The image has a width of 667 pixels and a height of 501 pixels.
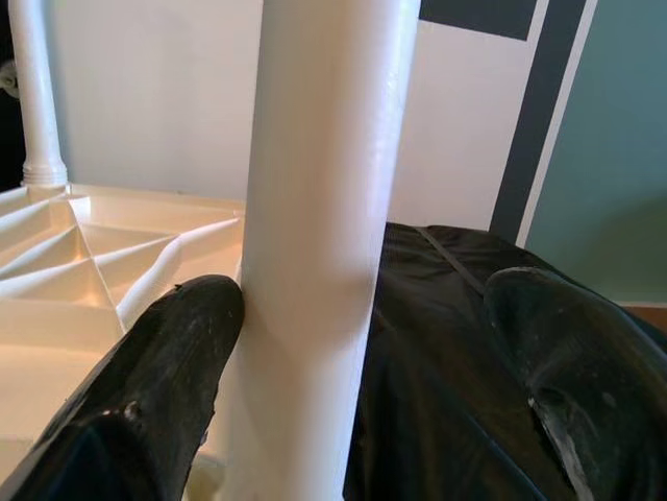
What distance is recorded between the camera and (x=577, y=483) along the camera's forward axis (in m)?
0.071

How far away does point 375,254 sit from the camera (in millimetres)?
101

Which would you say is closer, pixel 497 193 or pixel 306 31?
pixel 306 31

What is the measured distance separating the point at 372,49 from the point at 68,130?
0.596m

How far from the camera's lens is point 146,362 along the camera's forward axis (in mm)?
62

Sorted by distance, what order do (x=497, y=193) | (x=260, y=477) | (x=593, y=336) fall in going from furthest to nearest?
(x=497, y=193) → (x=260, y=477) → (x=593, y=336)

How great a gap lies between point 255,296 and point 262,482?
0.050 meters

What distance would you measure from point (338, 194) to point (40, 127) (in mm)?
549

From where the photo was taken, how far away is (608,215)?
2.733 ft

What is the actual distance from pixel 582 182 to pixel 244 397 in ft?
2.911

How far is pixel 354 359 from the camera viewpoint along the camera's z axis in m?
0.105

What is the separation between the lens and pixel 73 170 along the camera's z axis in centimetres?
55.7

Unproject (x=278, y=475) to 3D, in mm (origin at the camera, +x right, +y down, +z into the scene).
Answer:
(-14, 59, 108)

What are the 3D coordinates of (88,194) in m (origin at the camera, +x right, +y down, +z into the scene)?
(-0.319, -0.066, 0.545)

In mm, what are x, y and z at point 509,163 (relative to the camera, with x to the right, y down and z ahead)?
(291, -136, 699)

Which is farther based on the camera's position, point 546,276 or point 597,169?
point 597,169

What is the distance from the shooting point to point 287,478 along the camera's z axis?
0.108 meters

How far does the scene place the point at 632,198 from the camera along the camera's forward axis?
0.829 m

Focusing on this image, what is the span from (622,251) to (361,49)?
958 millimetres

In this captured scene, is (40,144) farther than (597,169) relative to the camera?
No

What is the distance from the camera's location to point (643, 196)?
0.829 metres

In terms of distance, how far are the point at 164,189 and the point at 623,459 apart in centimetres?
58.8

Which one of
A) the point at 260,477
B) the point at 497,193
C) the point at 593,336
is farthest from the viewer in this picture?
the point at 497,193
